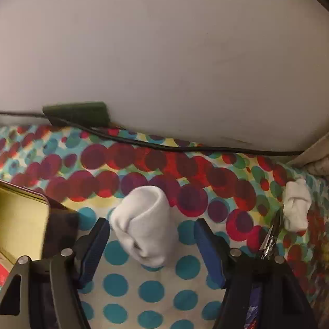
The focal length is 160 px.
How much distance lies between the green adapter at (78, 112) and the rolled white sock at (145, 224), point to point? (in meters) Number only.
0.159

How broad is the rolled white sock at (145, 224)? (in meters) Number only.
0.040

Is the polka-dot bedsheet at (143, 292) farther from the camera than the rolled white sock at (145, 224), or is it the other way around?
polka-dot bedsheet

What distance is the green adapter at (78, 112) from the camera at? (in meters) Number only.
0.173

